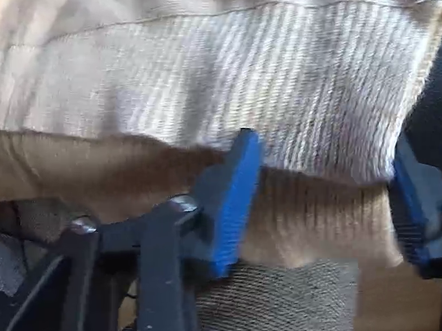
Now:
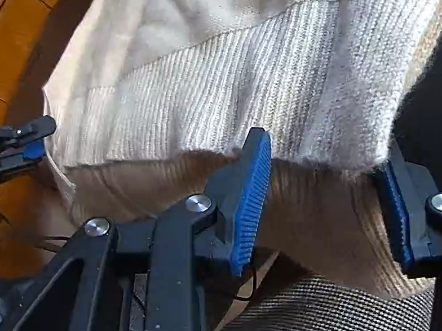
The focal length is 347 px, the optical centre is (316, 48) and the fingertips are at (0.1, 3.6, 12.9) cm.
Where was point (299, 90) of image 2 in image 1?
[268, 89]
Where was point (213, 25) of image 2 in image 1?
[168, 4]
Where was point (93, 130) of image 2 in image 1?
[9, 91]
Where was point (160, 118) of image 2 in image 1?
[93, 92]
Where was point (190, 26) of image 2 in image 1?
[140, 1]
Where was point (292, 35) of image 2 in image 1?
[263, 33]
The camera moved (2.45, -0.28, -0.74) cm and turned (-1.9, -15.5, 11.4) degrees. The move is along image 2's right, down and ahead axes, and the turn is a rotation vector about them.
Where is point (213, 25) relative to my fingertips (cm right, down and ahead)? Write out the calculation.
Same point in image 1: (168, 4)
Lens distortion: too large to triangulate
Depth by eye ≈ 20.1 cm
Right of the camera = (x - centre x) × depth / focal length = (213 - 316) × 20.1 / 347 = -6.0 cm
Down from the camera = (y - centre y) × depth / focal length = (25 - 48) × 20.1 / 347 = -1.3 cm
Offset = (right, down, depth) - fingertips = (-6.0, -1.3, 20.1) - (0.1, 3.6, 12.9) = (-6.1, -4.9, 7.2) cm
Between the fingers? no
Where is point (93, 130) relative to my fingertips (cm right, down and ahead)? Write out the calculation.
Same point in image 1: (9, 91)
Lens distortion: too large to triangulate
Depth by eye ≈ 23.2 cm
Right of the camera ≈ -17.9 cm
Down from the camera ≈ 6.6 cm
Offset = (right, down, depth) - fingertips = (-17.9, 6.6, 23.2) - (0.1, 3.6, 12.9) = (-18.0, 3.0, 10.3) cm
Between the fingers? no
